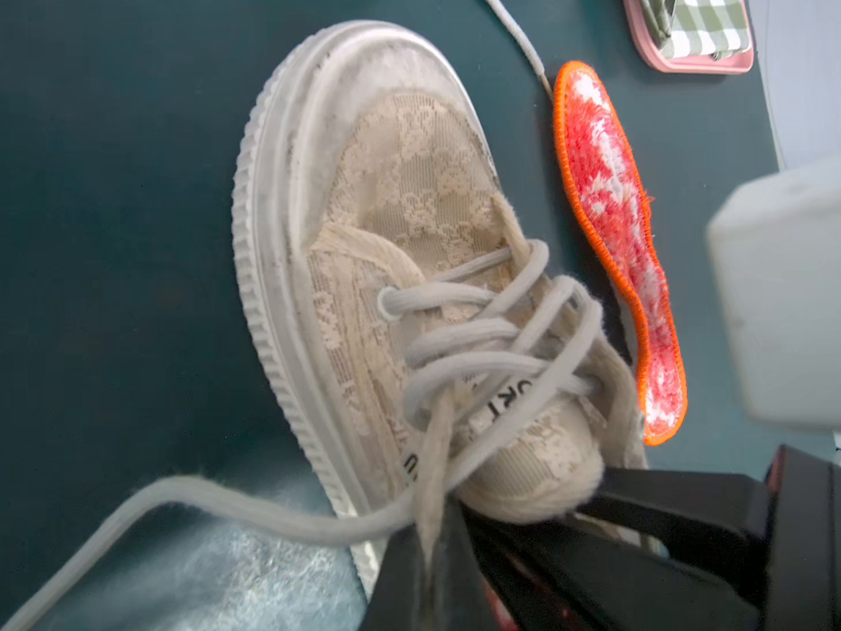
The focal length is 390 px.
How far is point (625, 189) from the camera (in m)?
0.25
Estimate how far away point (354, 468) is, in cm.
11.7
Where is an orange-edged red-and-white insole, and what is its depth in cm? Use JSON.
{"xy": [602, 180], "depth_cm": 23.6}
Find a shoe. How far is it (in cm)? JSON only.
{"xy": [384, 252], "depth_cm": 12.5}
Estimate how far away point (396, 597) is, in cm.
6.5
